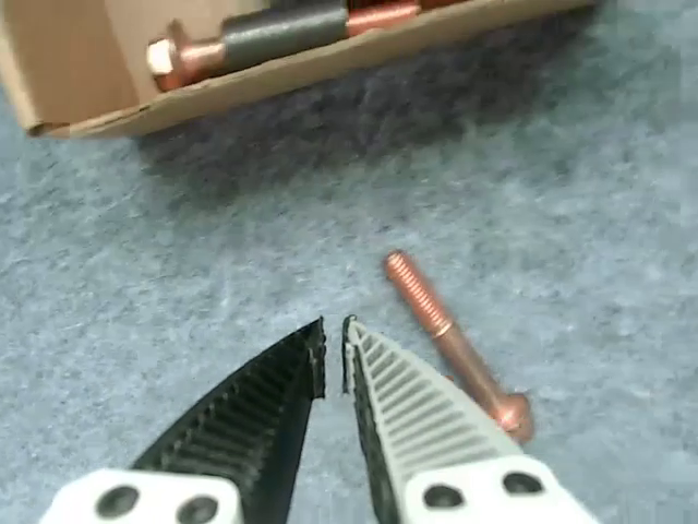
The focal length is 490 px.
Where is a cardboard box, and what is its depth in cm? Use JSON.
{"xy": [76, 76], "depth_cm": 12.6}
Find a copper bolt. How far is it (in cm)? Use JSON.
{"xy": [509, 408], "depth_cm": 16.1}
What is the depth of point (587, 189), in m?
0.154
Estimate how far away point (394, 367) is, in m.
0.109
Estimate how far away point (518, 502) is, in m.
0.071
